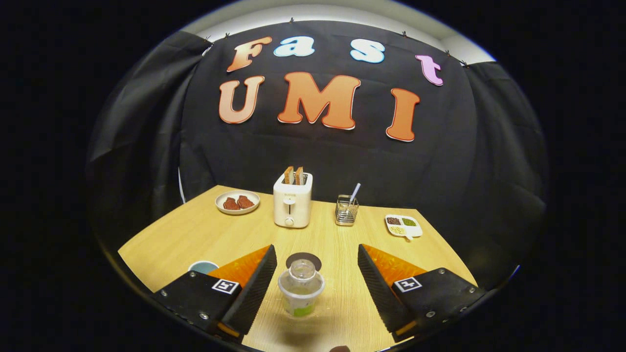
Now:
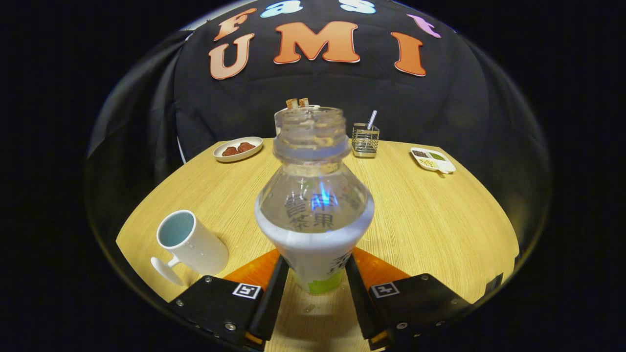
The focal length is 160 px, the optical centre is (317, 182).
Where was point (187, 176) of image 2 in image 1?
[190, 217]
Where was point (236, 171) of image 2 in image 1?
[236, 225]
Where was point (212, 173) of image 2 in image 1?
[215, 222]
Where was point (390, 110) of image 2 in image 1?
[375, 178]
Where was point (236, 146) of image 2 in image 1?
[236, 199]
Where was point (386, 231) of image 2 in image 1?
[348, 290]
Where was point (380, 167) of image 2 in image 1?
[355, 235]
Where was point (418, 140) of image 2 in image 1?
[397, 204]
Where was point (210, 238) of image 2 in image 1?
hidden
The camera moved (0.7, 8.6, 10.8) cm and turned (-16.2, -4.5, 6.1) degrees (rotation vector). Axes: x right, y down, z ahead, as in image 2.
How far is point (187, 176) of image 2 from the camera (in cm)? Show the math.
In image 1: (190, 217)
Lens distortion: too large to triangulate
Depth ~ 38.4 cm
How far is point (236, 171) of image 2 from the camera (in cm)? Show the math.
In image 1: (236, 225)
Lens distortion: too large to triangulate
Depth ~ 39.9 cm
